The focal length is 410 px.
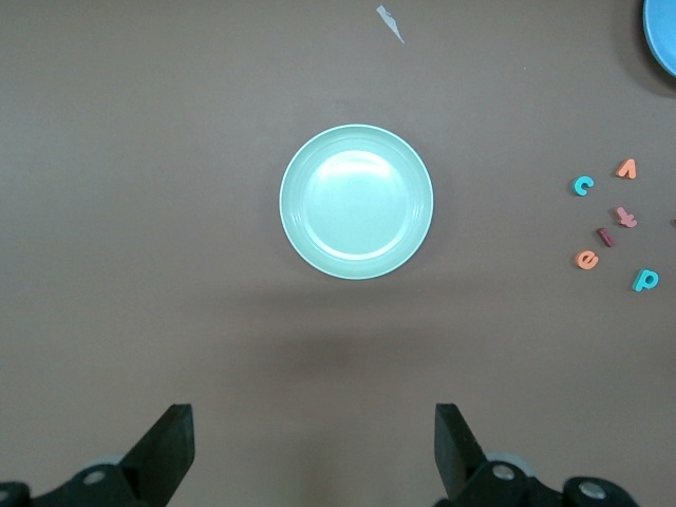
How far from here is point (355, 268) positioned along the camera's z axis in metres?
0.545

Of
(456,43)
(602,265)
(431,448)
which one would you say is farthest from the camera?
(431,448)

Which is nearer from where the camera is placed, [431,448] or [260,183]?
[260,183]

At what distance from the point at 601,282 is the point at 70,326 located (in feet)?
2.459

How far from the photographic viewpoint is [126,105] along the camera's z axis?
1.756 ft

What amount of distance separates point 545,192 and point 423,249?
7.05 inches

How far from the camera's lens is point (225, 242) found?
560mm

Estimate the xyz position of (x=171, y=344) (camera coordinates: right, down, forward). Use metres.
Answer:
(-0.242, 0.124, 0.582)

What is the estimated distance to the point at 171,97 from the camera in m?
0.533

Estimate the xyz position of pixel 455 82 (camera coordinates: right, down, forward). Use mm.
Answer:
(148, -226, 525)

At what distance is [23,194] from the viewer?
21.84 inches

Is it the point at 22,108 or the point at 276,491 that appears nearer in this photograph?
the point at 22,108

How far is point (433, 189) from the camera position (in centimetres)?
54.5

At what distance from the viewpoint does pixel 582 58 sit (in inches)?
20.37

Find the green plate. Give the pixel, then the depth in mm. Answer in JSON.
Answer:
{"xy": [356, 202], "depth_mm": 543}

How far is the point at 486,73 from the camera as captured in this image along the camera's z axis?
522 mm

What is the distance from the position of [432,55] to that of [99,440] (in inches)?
28.35

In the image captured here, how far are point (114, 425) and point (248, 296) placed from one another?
286mm
